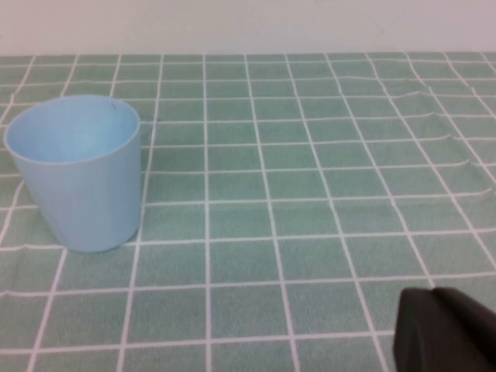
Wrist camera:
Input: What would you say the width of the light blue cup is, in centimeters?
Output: 6.8 centimetres.
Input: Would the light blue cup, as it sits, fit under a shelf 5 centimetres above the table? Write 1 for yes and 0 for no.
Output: 0
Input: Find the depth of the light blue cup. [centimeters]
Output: 33.4 centimetres.
